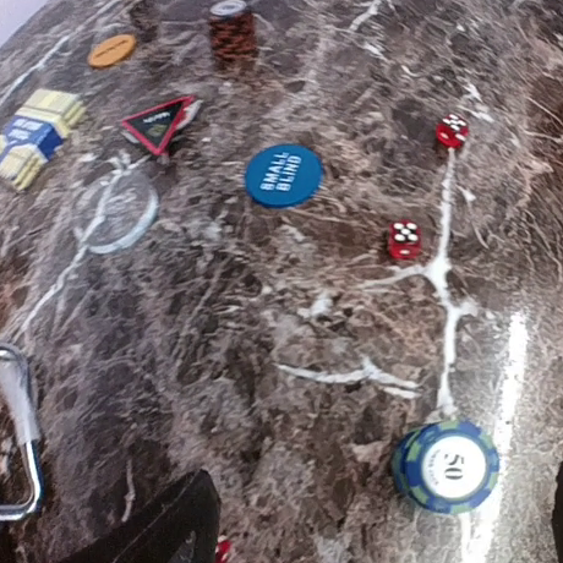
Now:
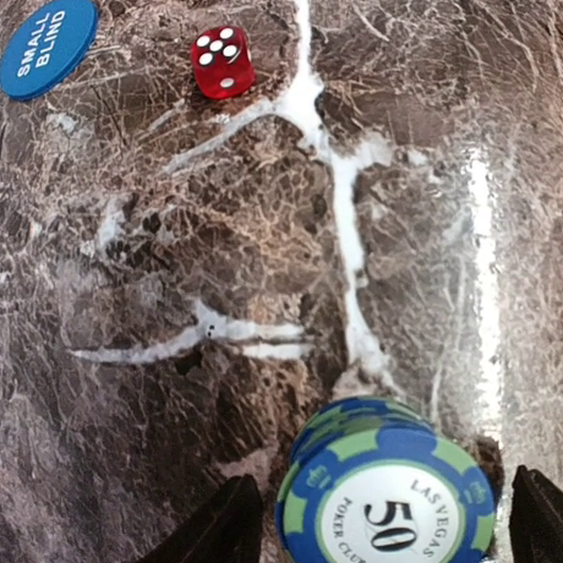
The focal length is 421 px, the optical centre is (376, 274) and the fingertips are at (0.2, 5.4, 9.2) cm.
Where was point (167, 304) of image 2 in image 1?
[348, 355]
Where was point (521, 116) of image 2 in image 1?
[547, 303]
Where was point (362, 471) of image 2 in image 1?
[448, 437]
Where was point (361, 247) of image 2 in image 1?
[454, 353]
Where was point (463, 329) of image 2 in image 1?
[495, 404]
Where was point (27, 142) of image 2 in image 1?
[265, 235]
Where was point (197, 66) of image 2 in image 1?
[392, 239]
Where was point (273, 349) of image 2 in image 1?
[400, 391]
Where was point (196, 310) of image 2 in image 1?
[364, 362]
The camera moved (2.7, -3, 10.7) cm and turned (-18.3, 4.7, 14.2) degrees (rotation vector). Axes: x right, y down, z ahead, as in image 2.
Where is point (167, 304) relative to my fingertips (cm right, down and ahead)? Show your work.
Same point in image 1: (348, 355)
Lens distortion: too large to triangulate
Depth ≈ 10.3 cm
Right of the camera ≈ -5.6 cm
Down from the camera ≈ 0.8 cm
Offset = (right, down, depth) − fingertips = (-5.6, 0.8, 10.3) − (0.2, 5.4, 9.2) = (-5.8, -4.6, 1.1) cm
Would the fingertips close on that exact spot? no
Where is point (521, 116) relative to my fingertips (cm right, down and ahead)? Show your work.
Same point in image 1: (547, 303)
Lens distortion: too large to triangulate
Depth ≈ 11.7 cm
Right of the camera ≈ 4.4 cm
Down from the camera ≈ -4.8 cm
Offset = (right, down, depth) − fingertips = (4.4, -4.8, 11.7) − (0.2, 5.4, 9.2) = (4.2, -10.2, 2.5) cm
Would the fingertips close on that exact spot? no
